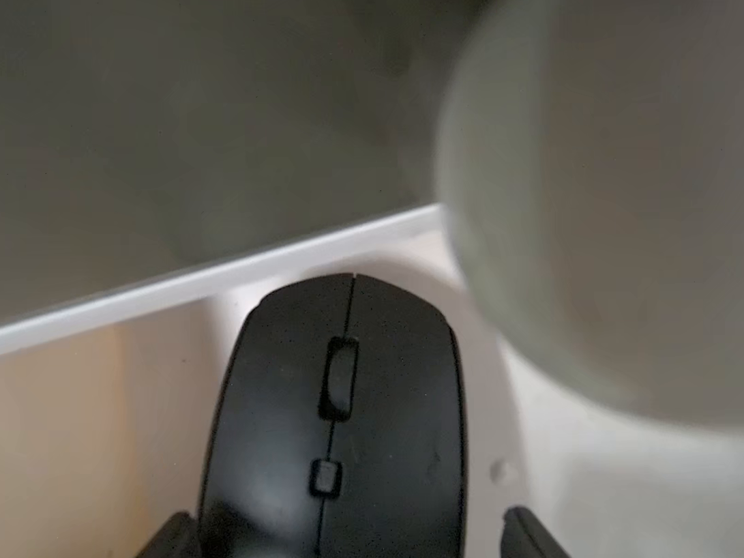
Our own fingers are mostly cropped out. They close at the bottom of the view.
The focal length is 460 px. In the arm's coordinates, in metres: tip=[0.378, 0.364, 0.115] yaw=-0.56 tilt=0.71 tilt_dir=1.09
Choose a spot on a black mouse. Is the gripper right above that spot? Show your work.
Black mouse: at (334, 466)
Going straight down, the gripper lands at: (343, 545)
Gap right in the image ≈ -0.001 m
Gap up in the image ≈ 0.015 m
Image right, in the arm's axes = (cos(yaw), sin(yaw)) = (cos(-0.56), sin(-0.56)) = (0.847, -0.531)
Image up, in the arm's axes = (-sin(yaw), cos(yaw)) = (0.531, 0.847)
Move = gap right × image right + gap up × image up = -0.001 × (0.847, -0.531) + 0.015 × (0.531, 0.847) = (0.007, 0.013) m
Target = tip + move = (0.378, 0.364) + (0.007, 0.013) = (0.385, 0.377) m
Distance to move = √(0.007² + 0.013²) = 0.015 m
Lined up (within 0.02 m)? 0.015 < 0.02, so yes
